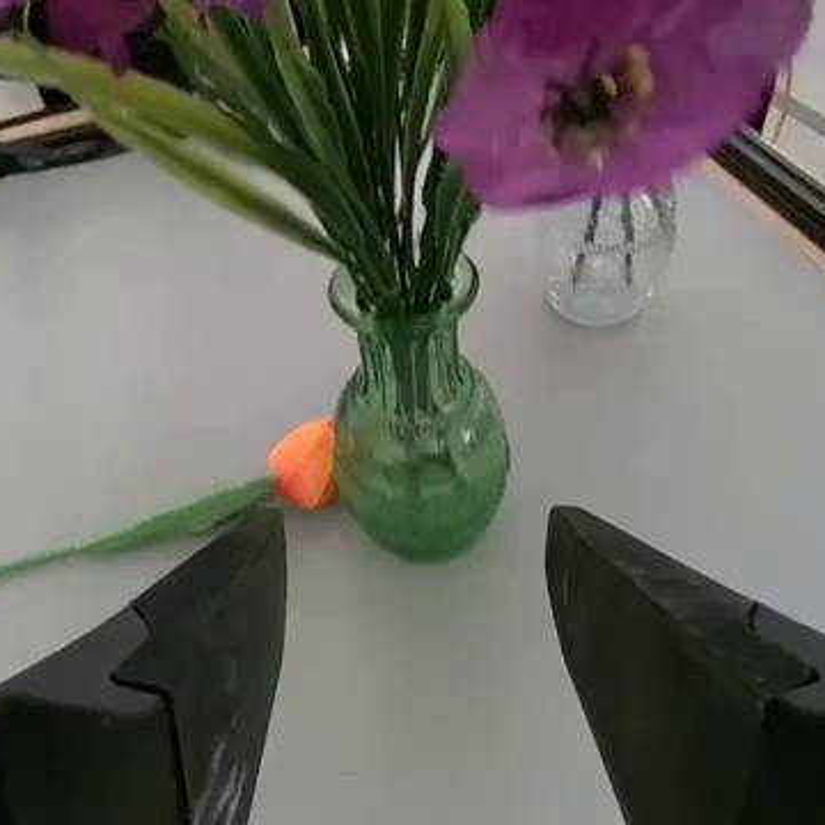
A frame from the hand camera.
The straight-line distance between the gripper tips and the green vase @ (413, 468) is 0.173 m.
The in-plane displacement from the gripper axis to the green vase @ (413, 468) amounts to 0.012 m right and 0.063 m down.
